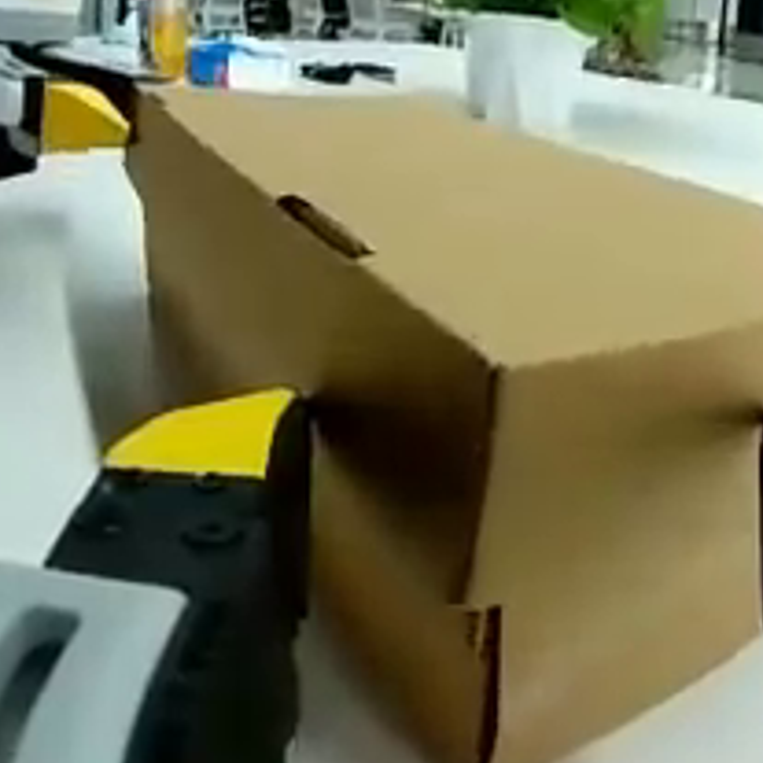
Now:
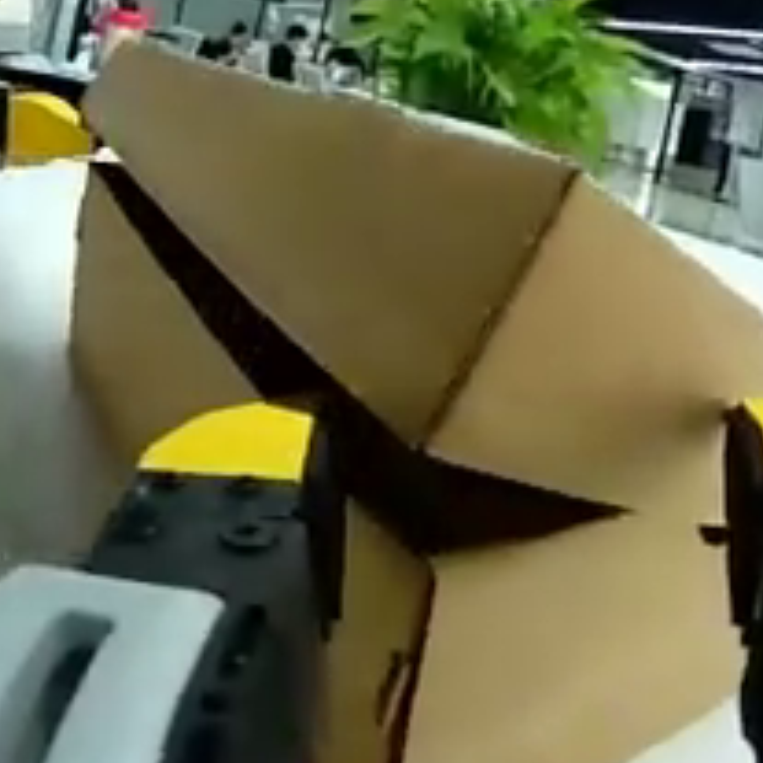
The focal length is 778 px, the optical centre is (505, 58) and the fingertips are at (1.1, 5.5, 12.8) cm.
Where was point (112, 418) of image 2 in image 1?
[204, 353]
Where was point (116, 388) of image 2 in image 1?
[201, 325]
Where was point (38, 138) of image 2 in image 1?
[74, 128]
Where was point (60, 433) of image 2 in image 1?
[155, 377]
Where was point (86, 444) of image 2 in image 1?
[181, 383]
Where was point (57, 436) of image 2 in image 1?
[151, 381]
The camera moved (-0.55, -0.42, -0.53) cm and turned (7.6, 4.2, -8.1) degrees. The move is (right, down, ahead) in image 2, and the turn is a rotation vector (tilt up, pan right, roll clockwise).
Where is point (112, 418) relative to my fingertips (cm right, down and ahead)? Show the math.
Match in image 1: (204, 353)
Lens distortion: too large to triangulate
Estimated depth ~ 23.9 cm
Right of the camera ~ -14.6 cm
Down from the camera ~ 13.4 cm
From the fingertips = (right, down, depth) - fingertips = (-14.6, 13.4, 23.9) - (1.1, 5.5, 12.8) = (-15.7, 7.9, 11.1) cm
Is that point where the fingertips would close? no
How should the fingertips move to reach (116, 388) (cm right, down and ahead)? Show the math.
Match in image 1: (201, 325)
Lens distortion: too large to triangulate
Estimated depth ~ 23.5 cm
Right of the camera ~ -14.0 cm
Down from the camera ~ 11.9 cm
From the fingertips = (right, down, depth) - fingertips = (-14.0, 11.9, 23.5) - (1.1, 5.5, 12.8) = (-15.1, 6.4, 10.7) cm
Is that point where the fingertips would close? no
